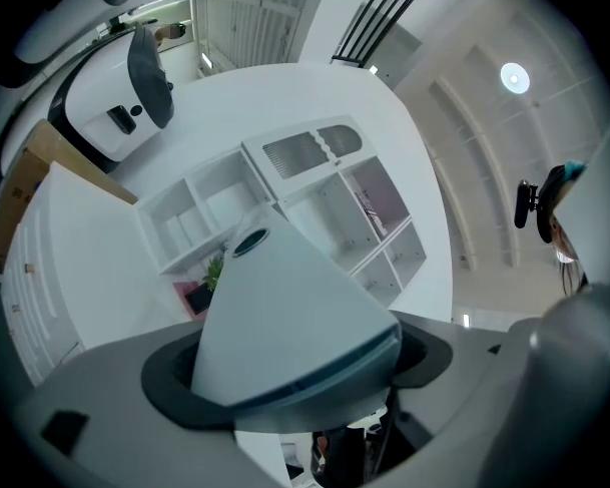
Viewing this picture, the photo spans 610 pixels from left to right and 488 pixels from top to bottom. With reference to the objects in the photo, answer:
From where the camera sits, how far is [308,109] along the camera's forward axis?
95.6 centimetres

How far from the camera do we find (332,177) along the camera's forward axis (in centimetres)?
69.9

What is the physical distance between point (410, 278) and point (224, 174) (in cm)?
110.2

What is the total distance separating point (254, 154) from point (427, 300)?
1.70 metres

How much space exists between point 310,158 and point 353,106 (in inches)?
44.70

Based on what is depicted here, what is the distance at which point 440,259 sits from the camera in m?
1.25

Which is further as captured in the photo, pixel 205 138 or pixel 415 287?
pixel 415 287

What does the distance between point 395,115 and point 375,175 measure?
54.18 inches

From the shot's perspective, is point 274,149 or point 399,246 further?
point 399,246

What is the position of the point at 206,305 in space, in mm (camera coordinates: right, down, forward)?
(-375, 235, 495)

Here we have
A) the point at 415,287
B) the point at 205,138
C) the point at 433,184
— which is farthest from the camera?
the point at 433,184

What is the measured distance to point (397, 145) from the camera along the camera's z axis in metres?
1.21

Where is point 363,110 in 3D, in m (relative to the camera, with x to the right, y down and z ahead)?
(0.572, -1.296, 1.140)

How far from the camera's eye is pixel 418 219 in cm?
116.0

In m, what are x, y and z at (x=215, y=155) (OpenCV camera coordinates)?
(-0.352, -0.351, 0.498)

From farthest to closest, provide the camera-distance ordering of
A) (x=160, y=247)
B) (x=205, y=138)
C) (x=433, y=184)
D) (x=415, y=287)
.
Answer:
(x=433, y=184) → (x=415, y=287) → (x=205, y=138) → (x=160, y=247)

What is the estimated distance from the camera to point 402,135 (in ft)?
4.20

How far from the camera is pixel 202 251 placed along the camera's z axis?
0.53 meters

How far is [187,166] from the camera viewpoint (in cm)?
67.3

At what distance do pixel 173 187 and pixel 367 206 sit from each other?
33.60 inches

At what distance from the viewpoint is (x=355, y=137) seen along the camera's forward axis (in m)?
0.71

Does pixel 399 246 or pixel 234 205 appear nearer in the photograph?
pixel 234 205

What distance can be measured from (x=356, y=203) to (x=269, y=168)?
411 mm
